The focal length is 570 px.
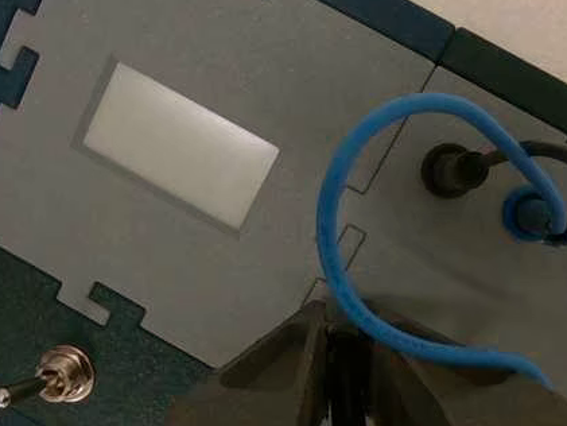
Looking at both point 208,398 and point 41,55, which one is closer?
point 208,398

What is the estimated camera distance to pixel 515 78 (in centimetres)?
13.7

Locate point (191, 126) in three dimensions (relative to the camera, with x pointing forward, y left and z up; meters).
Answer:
(0.152, 0.024, 0.023)

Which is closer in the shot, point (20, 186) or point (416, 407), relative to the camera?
point (416, 407)

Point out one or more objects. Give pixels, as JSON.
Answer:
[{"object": "blue wire", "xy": [331, 223]}, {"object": "window", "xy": [181, 148]}]

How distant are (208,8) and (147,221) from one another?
0.190 feet

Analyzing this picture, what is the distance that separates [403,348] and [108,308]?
0.091 meters

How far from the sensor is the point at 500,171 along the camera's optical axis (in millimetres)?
140

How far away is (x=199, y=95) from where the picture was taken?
150 mm

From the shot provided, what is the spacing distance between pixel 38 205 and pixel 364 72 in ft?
0.313

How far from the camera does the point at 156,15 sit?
0.490 feet

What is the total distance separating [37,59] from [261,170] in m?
0.067

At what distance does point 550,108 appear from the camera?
137 mm

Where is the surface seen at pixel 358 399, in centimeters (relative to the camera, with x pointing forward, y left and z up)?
(12.8, -1.7, -4.2)

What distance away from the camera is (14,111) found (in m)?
0.158

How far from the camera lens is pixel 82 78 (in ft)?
0.506

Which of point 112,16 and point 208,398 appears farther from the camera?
point 112,16

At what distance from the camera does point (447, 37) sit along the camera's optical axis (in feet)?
0.455
